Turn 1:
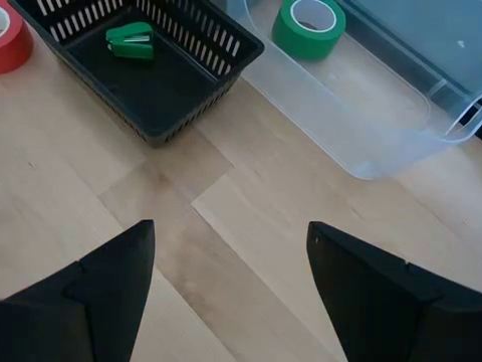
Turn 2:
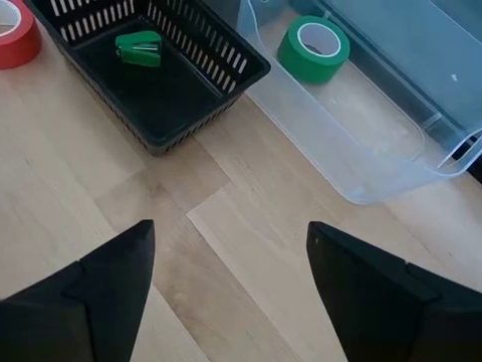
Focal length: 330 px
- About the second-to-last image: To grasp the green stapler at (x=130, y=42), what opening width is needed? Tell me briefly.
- The real width of the green stapler at (x=130, y=42) is roughly 3.7 centimeters.
